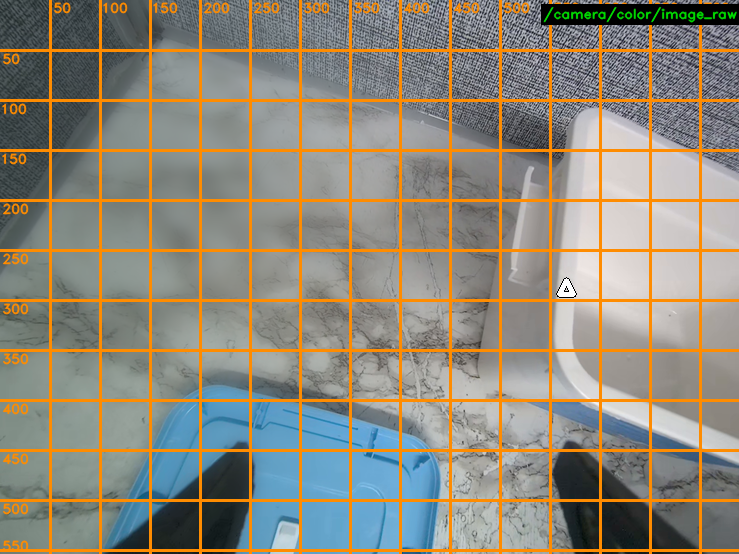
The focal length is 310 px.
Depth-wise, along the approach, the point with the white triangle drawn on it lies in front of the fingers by 11.2 cm.
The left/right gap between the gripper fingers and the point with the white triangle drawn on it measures 10.5 cm right.
